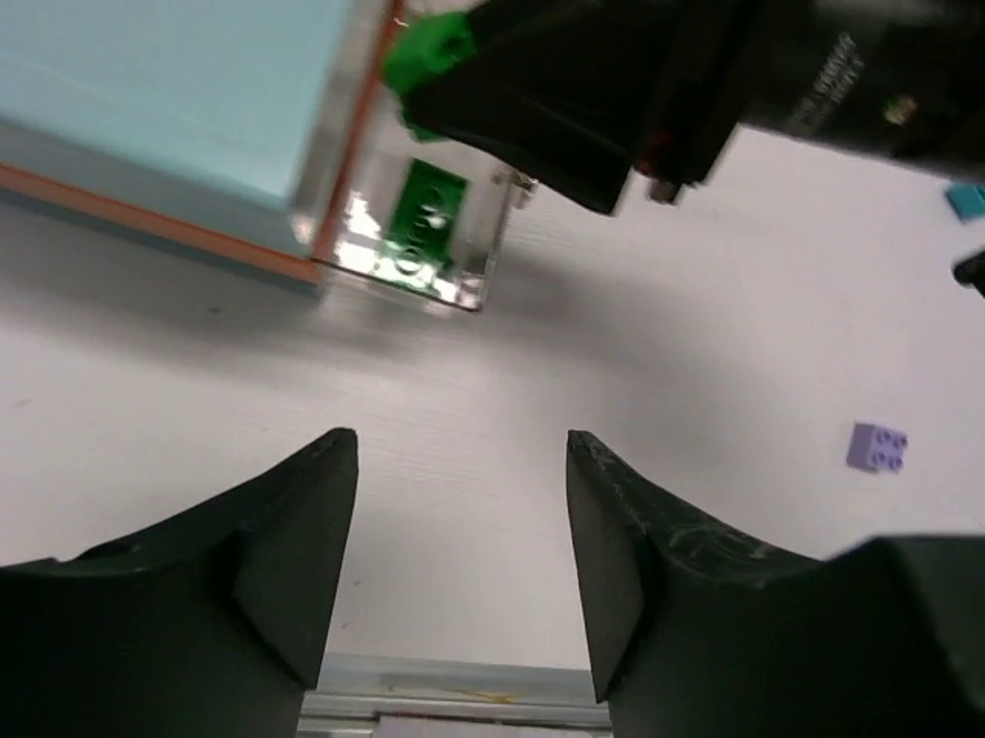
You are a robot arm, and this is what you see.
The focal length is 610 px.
* **fingertip-to-purple brick distance:** 43 cm.
